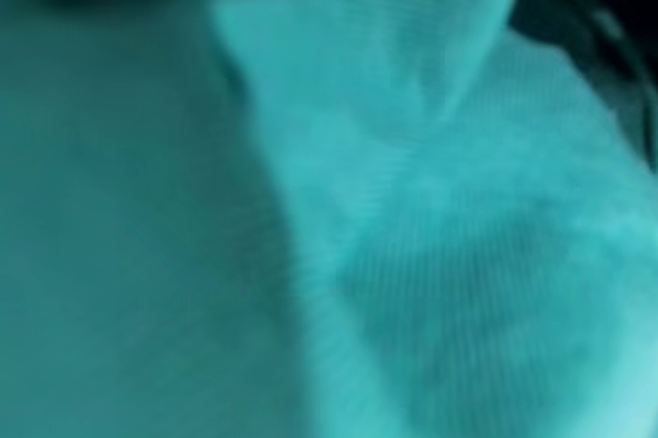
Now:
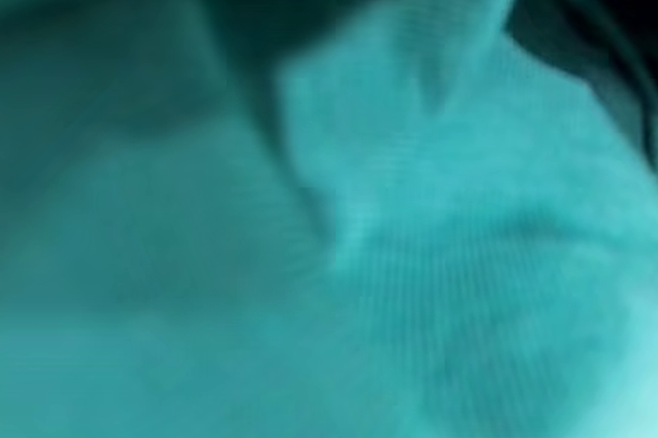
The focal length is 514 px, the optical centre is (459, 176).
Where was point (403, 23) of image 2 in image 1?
moved
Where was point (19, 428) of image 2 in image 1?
out of view
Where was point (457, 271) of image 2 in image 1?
moved
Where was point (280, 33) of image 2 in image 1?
moved
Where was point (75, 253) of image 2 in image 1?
out of view
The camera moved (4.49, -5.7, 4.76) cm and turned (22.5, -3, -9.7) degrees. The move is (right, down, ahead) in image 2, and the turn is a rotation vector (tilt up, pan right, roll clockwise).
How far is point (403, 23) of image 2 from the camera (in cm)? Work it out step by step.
Same point in image 1: it moved, so can't triangulate
Depth by eye ≈ 6.6 cm
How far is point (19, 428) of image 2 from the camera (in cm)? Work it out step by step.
Same point in image 1: out of view, so can't triangulate
Depth by eye ≈ 4.7 cm
